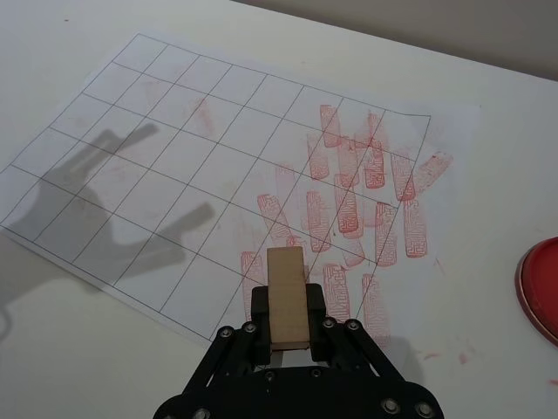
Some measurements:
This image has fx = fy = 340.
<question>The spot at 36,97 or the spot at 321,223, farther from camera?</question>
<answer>the spot at 36,97</answer>
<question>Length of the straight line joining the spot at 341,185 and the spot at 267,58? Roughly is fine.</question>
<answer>about 0.12 meters</answer>
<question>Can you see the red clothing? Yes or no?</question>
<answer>no</answer>
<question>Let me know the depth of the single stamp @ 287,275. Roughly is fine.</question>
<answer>about 0.17 meters</answer>
